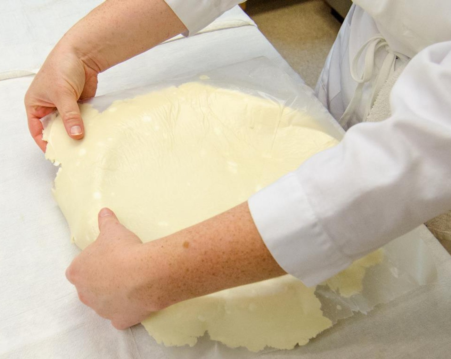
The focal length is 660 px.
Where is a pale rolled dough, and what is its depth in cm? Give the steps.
Pixel: (190, 188)
Endpoints: (118, 102), (305, 342)
Apparent span = √((305 − 118)² + (342 − 102)²) = 304 px
True span ≈ 36.1 cm
Depth = focal length × true span / apparent span = 660 × 36.1 / 304 = 78.4 cm
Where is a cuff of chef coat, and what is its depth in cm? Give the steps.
Pixel: (296, 232)
Endpoints: (264, 187), (327, 278)
Apparent span = √((327 − 264)² + (278 − 187)²) = 111 px
True span ≈ 10.1 cm
Depth = focal length × true span / apparent span = 660 × 10.1 / 111 = 60.1 cm
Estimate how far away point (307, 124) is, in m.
0.856
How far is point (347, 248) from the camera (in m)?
0.605
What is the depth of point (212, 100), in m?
0.857
